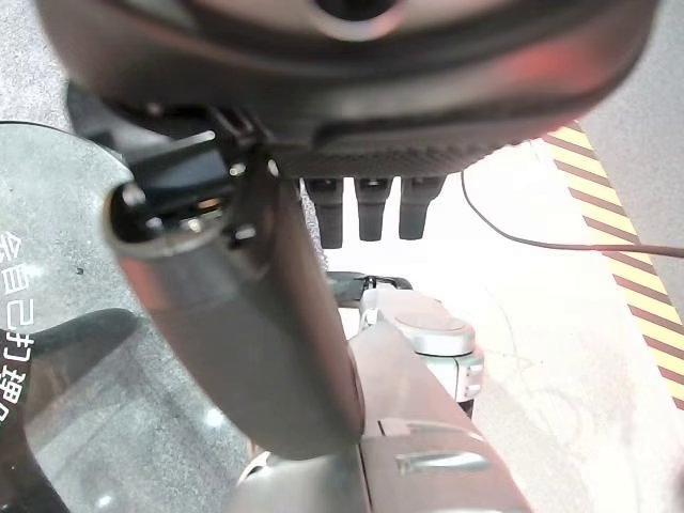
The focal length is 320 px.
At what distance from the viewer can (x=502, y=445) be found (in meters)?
0.557

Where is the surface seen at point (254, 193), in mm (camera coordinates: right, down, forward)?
(-14, -12, 53)

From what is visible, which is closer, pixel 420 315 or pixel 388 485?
pixel 388 485

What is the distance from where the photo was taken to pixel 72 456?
658 millimetres

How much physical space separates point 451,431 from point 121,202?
0.436 feet

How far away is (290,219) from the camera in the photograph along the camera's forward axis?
0.061 metres

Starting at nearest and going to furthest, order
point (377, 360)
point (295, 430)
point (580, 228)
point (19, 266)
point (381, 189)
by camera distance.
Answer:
1. point (295, 430)
2. point (381, 189)
3. point (377, 360)
4. point (19, 266)
5. point (580, 228)

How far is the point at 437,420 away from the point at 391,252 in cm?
47.7

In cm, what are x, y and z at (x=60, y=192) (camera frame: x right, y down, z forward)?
(-57.6, -15.4, 65.9)

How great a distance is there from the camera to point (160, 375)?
64.9 cm

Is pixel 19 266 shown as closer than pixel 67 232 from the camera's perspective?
Yes

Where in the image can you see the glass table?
[65, 353]

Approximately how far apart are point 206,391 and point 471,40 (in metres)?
0.075

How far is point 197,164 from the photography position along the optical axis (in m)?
0.048

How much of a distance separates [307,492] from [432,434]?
0.057m

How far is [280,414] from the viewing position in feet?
0.244

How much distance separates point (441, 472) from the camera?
4.21 inches

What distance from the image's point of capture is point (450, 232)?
1.953 ft
